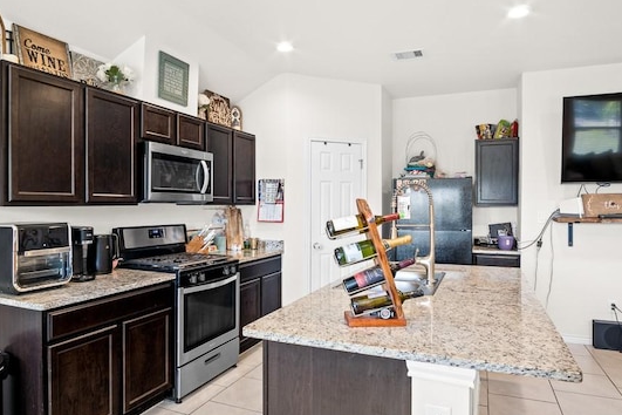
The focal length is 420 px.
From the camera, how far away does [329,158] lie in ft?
15.2

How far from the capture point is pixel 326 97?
15.2 ft

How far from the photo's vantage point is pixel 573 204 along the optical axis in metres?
4.06

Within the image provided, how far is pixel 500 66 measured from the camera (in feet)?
13.9

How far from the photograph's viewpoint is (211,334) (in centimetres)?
318

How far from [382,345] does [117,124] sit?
238 centimetres

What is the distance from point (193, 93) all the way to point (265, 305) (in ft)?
6.80

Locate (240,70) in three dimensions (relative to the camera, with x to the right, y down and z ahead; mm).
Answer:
(-692, -1337, 4149)

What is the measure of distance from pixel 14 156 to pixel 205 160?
155 centimetres

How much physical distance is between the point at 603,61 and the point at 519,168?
3.94 feet

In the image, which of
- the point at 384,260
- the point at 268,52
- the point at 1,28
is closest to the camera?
the point at 384,260

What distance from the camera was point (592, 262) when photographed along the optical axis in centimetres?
423

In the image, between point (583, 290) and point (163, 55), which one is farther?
point (583, 290)

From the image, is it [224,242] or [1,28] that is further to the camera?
[224,242]

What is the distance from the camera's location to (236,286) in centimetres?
347

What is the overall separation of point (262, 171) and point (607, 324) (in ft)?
12.2

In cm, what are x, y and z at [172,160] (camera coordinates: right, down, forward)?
(-108, -37, 326)

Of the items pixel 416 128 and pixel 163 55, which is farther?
pixel 416 128

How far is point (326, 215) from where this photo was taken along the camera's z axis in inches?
180

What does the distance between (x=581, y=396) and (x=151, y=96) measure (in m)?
3.88

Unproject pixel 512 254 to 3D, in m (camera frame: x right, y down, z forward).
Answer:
(2.08, 0.49, 4.39)

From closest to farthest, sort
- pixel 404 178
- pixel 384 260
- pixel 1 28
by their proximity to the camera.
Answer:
pixel 384 260 < pixel 1 28 < pixel 404 178

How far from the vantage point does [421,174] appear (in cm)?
492
